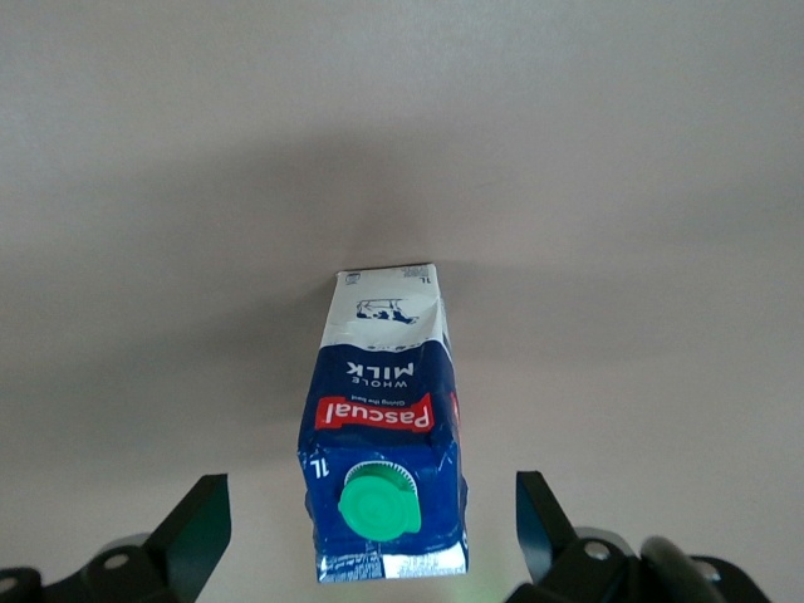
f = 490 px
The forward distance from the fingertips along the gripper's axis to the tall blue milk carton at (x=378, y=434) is 5 cm.
